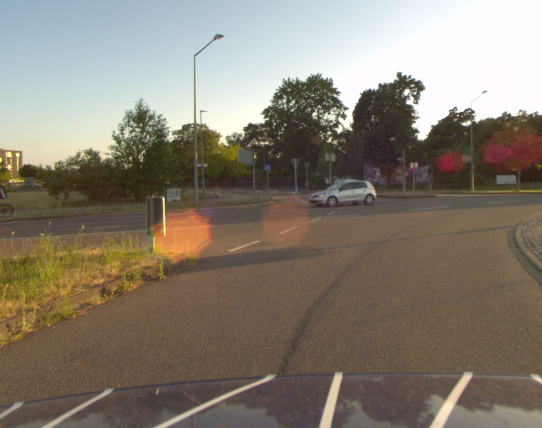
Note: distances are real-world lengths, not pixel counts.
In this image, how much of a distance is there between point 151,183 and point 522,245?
2800 centimetres

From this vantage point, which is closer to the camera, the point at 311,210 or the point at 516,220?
the point at 516,220

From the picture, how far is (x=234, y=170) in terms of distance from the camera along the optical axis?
78778mm

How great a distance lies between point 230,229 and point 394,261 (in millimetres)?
7454

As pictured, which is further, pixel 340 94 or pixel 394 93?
pixel 340 94

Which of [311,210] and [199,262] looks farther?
[311,210]

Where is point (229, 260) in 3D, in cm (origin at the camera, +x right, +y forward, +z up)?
(-78, 847, -95)

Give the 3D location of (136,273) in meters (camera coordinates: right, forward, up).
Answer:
(-2.13, 6.94, -0.95)

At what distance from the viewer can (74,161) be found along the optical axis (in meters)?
28.9

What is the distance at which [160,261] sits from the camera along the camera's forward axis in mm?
7820

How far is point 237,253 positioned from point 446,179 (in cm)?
4987

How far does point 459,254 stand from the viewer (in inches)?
297

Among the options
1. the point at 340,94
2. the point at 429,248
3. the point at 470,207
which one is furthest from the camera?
the point at 340,94

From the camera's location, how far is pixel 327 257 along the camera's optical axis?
8.15 meters

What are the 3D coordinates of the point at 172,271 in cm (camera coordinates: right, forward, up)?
(-163, 723, -99)

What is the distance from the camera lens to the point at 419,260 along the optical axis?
7.25m

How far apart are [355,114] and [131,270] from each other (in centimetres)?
5104

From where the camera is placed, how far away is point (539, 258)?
6426 millimetres

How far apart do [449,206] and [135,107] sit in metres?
23.8

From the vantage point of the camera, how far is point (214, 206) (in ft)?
81.6

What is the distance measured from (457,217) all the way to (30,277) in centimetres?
1297

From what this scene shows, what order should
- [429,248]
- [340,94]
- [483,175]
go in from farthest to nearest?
[340,94] > [483,175] > [429,248]

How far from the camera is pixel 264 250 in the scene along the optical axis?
9.38 m
